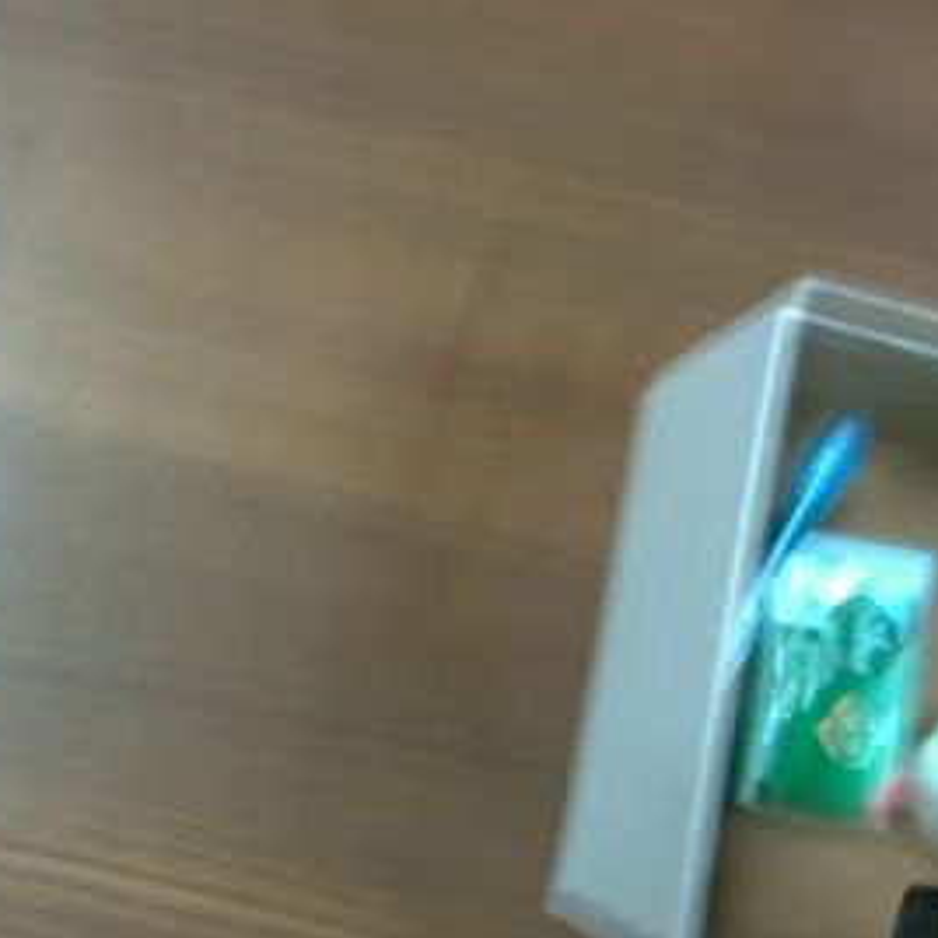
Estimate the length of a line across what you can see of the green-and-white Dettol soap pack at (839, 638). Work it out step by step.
Actual size ≈ 9.6 cm
Endpoints: (812, 818), (855, 541)
Size in pixels = √((855 - 812)² + (818 - 541)²) = 280 px
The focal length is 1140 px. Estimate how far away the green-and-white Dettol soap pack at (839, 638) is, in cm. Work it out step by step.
Distance from the camera = focal length · actual size / size in pixels = 1140 · 9.6 / 280 = 39.1 cm
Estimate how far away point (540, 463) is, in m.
0.404
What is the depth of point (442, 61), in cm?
42.3
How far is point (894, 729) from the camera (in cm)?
38.6
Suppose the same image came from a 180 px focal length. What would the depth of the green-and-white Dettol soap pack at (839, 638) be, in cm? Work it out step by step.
Distance from the camera = focal length · actual size / size in pixels = 180 · 9.6 / 280 = 6.2 cm
